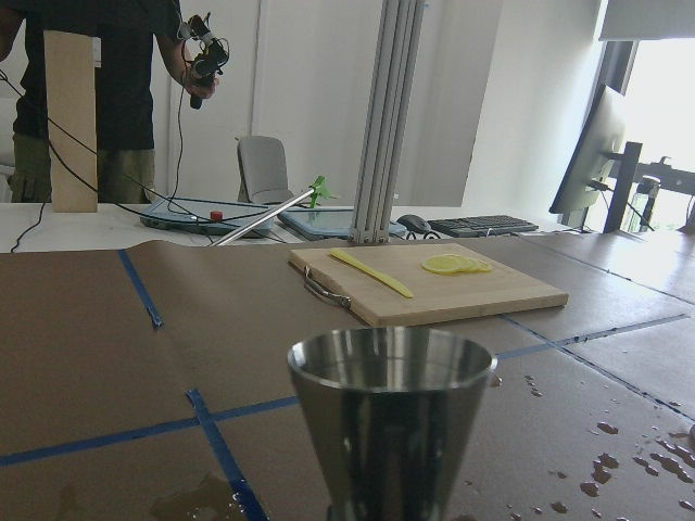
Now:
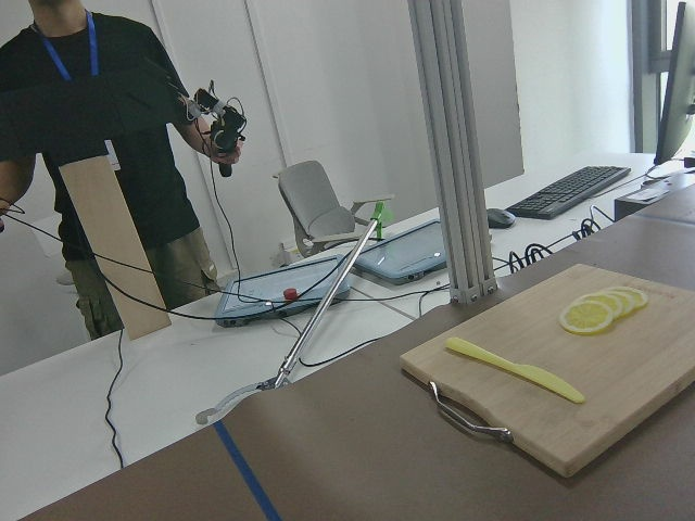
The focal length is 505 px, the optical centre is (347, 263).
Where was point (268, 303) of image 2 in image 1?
[194, 217]
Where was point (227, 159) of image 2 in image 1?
[200, 91]
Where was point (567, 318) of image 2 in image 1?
[427, 261]
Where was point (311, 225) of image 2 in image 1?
[255, 194]
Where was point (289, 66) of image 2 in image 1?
[283, 51]
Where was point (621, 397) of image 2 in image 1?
[439, 302]
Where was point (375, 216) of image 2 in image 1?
[313, 185]
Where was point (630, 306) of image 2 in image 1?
[476, 267]
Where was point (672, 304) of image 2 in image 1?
[506, 275]
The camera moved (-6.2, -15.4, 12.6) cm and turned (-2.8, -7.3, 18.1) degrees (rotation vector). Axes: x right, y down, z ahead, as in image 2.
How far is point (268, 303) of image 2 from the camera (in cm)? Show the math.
Same point in image 1: (194, 217)
Lens distortion: small
With the camera's turn undone = (194, 217) rotated by (2.8, 7.3, -18.1) degrees = (250, 233)
Shift in y = 233 - 303 = -70 px
Pixels from centre = 233 - 263 = -30 px
Depth = (focal length · move down - pixels from centre · move ahead) / shift = (505 · (-15.4) - (-30) · 12.6) / (-70) = (-7777 - (-378)) / (-70) = -7399 / (-70) = 105.7 cm
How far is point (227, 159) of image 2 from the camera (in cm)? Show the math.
Same point in image 1: (200, 91)
Lens distortion: small
With the camera's turn undone = (200, 91) rotated by (2.8, 7.3, -18.1) degrees = (216, 113)
Shift in y = 113 - 159 = -46 px
Pixels from centre = 113 - 263 = -150 px
Depth = (focal length · move down - pixels from centre · move ahead) / shift = (505 · (-15.4) - (-150) · 12.6) / (-46) = (-7777 - (-1890)) / (-46) = -5887 / (-46) = 128.0 cm
